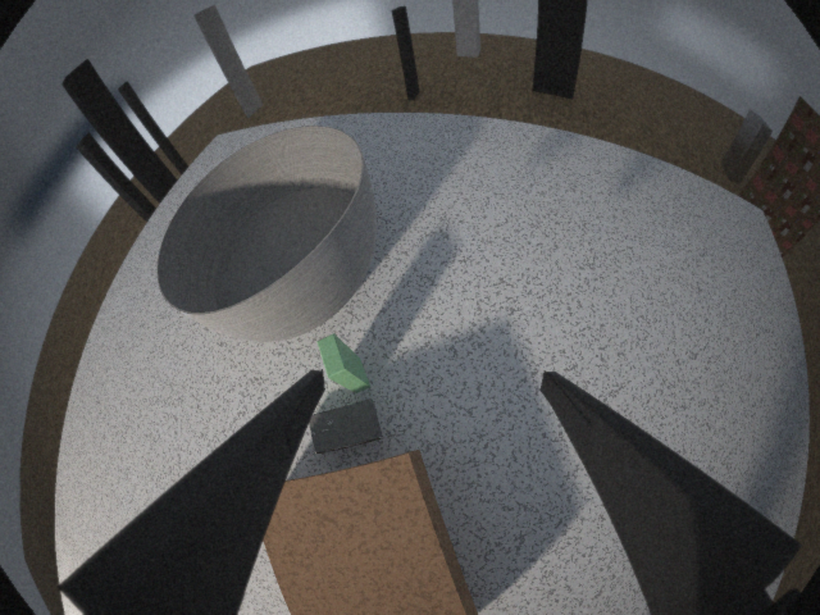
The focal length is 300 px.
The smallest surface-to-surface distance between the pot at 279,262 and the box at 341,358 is 0.033 metres.
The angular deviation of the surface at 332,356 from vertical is 88°.
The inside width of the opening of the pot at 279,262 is 0.214 metres.
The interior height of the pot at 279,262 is 0.083 metres.
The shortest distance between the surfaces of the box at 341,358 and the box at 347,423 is 0.009 metres.
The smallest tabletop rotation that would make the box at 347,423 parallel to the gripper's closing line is 18°.
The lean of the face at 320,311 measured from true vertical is 12°.
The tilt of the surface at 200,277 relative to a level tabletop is 79°.
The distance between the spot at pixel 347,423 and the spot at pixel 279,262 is 0.180 metres.
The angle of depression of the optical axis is 63°.
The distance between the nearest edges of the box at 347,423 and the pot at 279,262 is 0.068 metres.
